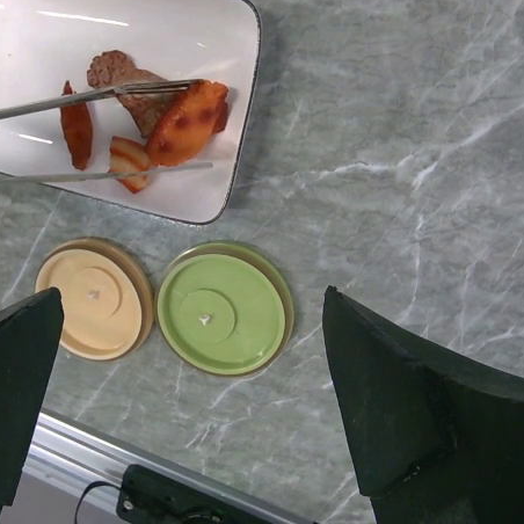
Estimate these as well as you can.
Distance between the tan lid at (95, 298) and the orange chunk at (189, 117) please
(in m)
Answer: 0.182 metres
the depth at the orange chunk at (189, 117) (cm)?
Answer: 30.4 centimetres
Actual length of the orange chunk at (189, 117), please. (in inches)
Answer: 2.9 inches
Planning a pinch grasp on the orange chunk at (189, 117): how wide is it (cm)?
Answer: 3.5 centimetres
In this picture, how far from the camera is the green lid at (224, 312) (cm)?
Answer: 36.7 centimetres
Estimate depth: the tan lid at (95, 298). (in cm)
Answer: 39.7 centimetres
